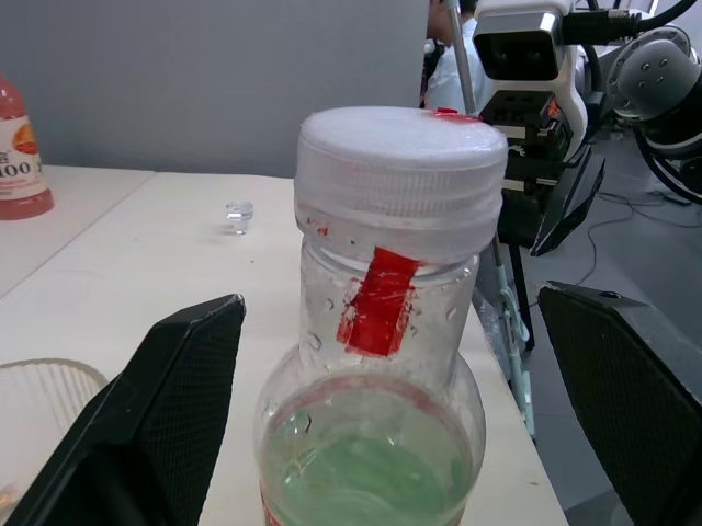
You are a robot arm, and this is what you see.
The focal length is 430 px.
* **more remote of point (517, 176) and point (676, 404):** point (517, 176)
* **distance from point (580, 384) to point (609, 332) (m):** 0.014
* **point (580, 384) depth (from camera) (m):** 0.082
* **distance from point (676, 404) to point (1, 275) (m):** 0.468
